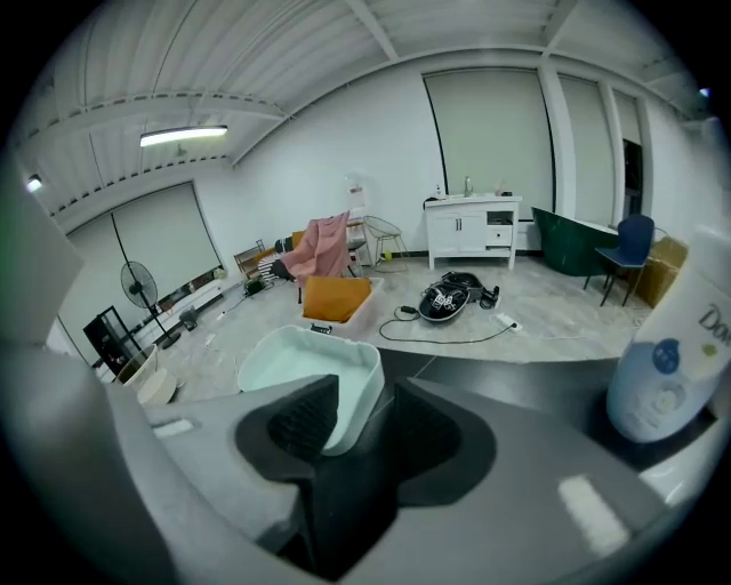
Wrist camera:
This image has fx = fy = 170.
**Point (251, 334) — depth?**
5.2 ft or so.

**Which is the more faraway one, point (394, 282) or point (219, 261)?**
It would be point (219, 261).

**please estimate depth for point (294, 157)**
7.7 ft or so.

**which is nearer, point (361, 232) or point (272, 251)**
Point (361, 232) is closer to the camera.

